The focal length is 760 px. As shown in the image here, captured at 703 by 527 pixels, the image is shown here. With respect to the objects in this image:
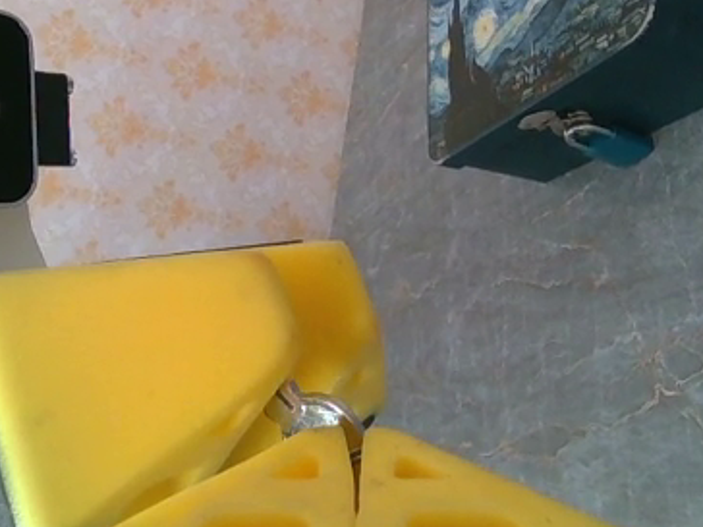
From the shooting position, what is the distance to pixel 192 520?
7.3 centimetres

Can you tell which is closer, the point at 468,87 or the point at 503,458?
the point at 468,87

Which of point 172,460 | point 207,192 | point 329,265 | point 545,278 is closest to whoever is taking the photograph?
point 172,460

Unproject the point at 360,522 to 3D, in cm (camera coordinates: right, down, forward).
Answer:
(0.1, 2.4, 7.2)

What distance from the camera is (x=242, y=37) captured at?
0.776 meters

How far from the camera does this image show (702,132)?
0.345 m

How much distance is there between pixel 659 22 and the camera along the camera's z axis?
0.282m

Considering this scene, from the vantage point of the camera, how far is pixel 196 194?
76.4 cm

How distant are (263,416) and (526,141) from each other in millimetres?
314

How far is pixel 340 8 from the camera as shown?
0.817 meters

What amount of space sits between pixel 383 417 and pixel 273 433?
513 mm

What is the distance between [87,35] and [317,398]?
708 millimetres

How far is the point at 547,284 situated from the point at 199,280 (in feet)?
1.206

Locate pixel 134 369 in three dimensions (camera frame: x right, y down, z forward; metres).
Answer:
(-0.025, 0.012, 0.090)

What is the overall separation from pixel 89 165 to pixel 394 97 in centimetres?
30.2

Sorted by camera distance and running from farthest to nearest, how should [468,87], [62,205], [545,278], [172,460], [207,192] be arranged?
1. [207,192]
2. [62,205]
3. [545,278]
4. [468,87]
5. [172,460]

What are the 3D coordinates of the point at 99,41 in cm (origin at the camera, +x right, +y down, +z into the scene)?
(-24.7, -21.7, 72.1)

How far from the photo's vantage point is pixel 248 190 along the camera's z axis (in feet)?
2.573

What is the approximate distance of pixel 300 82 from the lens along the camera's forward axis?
80.2 cm

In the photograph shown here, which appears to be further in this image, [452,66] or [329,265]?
[452,66]

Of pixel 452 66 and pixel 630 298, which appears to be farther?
pixel 452 66

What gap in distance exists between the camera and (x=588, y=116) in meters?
0.356

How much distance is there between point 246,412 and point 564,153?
13.50 inches
